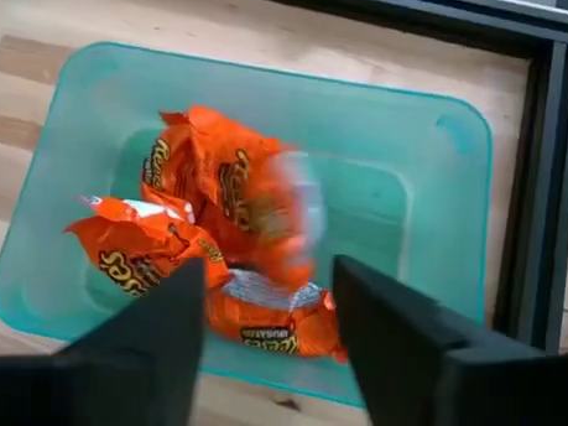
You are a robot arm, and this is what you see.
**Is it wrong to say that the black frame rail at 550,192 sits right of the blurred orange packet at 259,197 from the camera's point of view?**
No

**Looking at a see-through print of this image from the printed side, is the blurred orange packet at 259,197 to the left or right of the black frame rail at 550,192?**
Left

